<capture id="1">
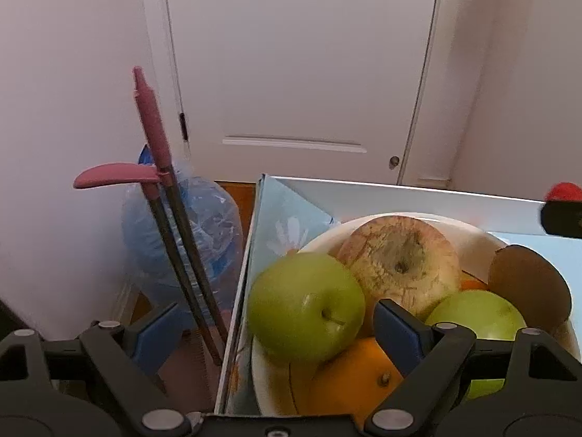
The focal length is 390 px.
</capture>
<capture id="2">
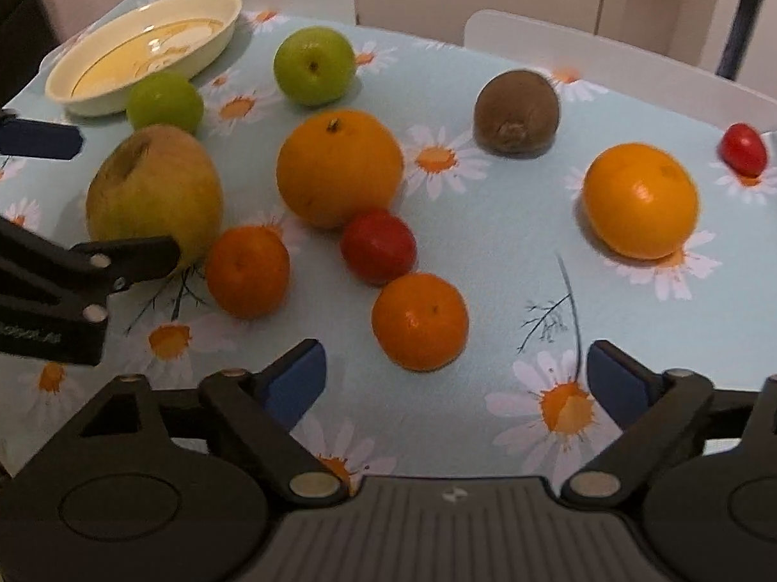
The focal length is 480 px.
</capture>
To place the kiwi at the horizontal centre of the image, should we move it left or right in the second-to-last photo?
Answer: left
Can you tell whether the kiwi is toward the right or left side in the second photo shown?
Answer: right
